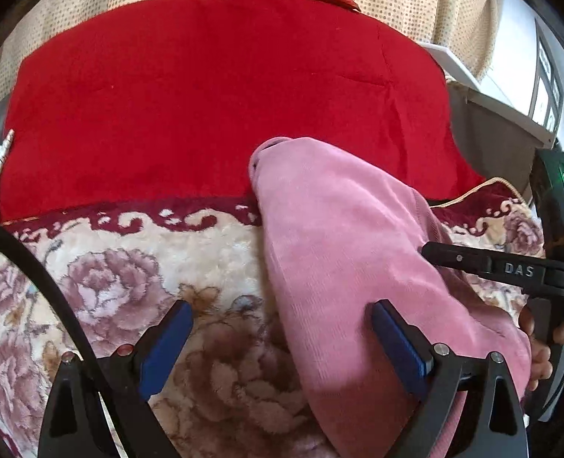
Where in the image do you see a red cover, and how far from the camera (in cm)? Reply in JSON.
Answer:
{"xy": [226, 94], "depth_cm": 34.5}

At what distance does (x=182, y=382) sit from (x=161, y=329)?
3.51 inches

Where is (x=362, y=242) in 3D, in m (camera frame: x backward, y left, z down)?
(-0.149, -0.055, 0.009)

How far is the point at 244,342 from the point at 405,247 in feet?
0.471

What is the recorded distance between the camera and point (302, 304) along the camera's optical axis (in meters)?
0.129

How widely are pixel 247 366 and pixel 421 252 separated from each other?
0.568ft

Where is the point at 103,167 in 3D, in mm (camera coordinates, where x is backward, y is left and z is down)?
(-299, 314, -113)

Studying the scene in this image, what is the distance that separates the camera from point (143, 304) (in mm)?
176

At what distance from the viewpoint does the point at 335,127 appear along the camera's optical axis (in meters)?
0.394

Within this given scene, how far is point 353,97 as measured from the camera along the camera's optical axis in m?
0.399

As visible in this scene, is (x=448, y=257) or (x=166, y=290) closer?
(x=448, y=257)

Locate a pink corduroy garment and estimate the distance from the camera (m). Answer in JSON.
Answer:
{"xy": [341, 249], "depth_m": 0.146}

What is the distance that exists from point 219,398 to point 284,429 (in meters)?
0.051

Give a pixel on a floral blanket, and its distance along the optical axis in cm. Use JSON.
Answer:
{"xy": [114, 279], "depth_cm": 18.6}

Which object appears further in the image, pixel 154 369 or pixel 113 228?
pixel 113 228

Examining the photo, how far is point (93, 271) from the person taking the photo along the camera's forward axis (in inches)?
7.15

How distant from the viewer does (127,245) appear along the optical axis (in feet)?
0.730

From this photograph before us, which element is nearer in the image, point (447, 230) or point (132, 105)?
point (132, 105)

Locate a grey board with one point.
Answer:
[497,142]

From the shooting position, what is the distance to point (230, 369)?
14.4 centimetres

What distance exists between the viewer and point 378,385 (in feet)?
0.276
